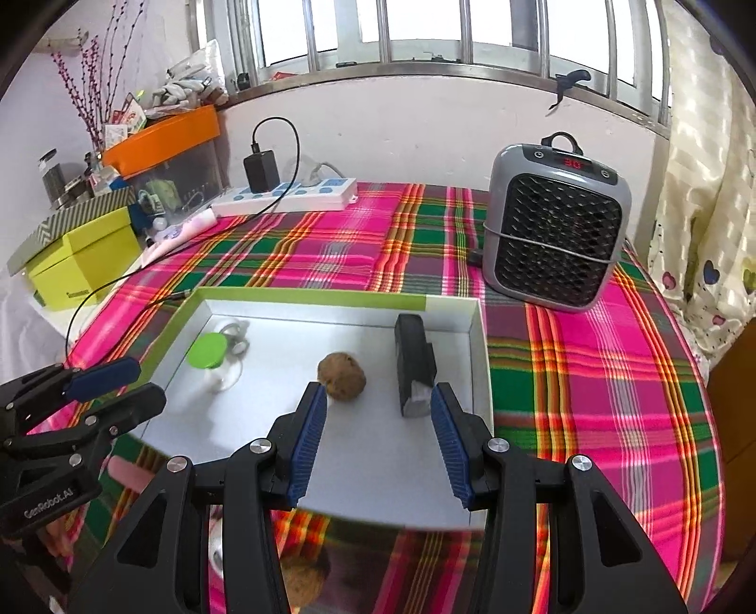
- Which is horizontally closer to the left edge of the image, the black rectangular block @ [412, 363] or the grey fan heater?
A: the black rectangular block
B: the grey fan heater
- A
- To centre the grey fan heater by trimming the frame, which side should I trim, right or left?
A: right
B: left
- B
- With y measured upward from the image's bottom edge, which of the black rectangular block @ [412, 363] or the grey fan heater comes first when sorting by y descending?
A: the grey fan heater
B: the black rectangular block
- A
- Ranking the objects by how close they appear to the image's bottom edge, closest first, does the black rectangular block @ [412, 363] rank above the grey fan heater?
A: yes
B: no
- A
